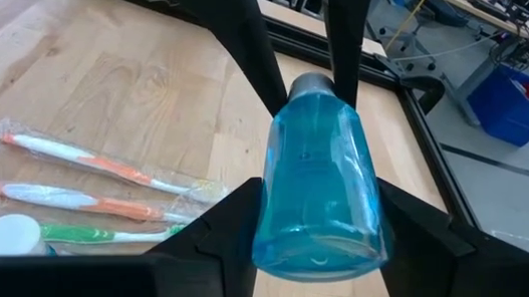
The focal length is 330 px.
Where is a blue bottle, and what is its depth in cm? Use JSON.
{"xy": [321, 243], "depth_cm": 7.6}
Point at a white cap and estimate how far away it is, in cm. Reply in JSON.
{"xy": [9, 236], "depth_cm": 13.7}
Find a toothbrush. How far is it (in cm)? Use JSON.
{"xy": [44, 196], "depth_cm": 23.3}
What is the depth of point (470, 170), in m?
2.16
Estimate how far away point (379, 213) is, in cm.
8.4
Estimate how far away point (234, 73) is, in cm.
43.5
